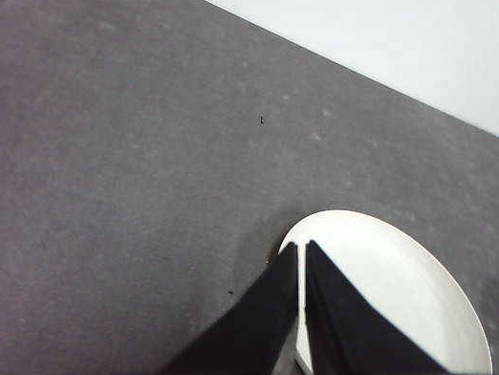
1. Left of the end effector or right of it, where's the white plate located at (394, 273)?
Right, as far as I can tell.
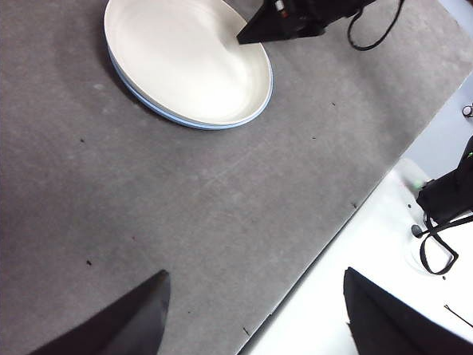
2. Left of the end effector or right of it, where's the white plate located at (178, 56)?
Left, as far as I can tell.
